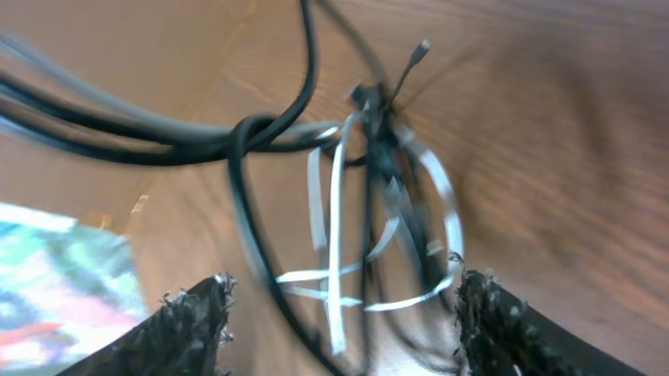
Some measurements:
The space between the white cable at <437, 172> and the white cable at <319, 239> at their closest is 11.8 centimetres.
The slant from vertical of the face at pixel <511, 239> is 90 deg.
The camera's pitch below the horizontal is 46 deg.
